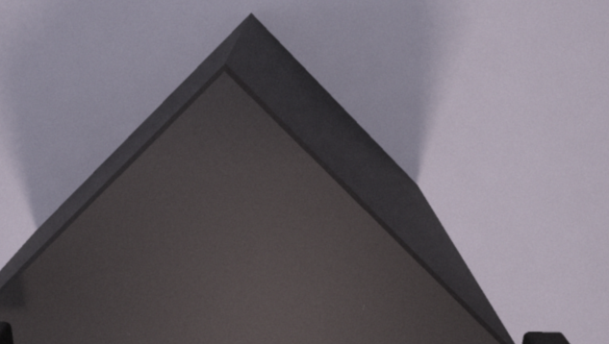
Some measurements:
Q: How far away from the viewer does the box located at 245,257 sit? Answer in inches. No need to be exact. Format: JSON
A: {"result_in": 4}
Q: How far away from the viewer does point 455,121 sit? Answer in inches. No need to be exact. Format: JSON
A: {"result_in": 8}
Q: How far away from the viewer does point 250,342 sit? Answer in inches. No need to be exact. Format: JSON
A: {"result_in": 4}
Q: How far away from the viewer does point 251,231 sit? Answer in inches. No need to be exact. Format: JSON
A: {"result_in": 4}
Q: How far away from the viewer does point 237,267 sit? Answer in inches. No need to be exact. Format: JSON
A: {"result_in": 4}
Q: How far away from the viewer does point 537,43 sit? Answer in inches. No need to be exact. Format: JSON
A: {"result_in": 8}
